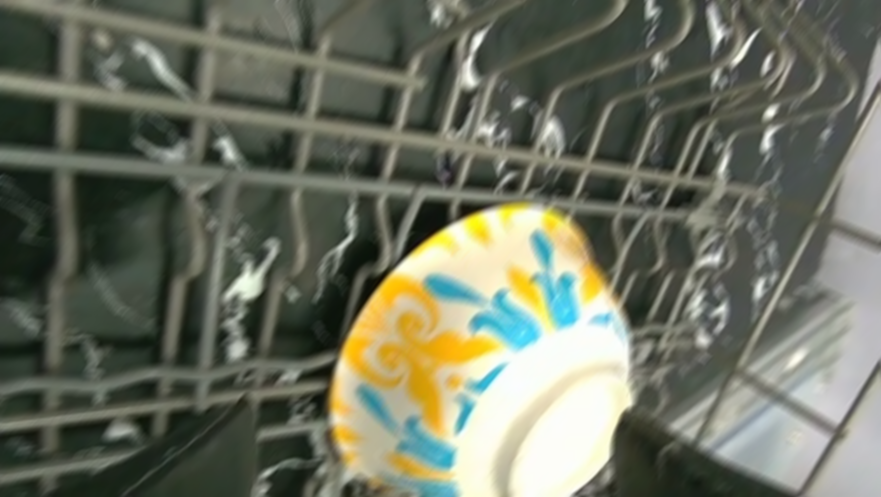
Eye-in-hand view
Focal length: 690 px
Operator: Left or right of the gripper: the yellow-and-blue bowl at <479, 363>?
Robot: right
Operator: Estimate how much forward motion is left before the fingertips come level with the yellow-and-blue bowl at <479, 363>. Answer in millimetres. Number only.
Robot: 42
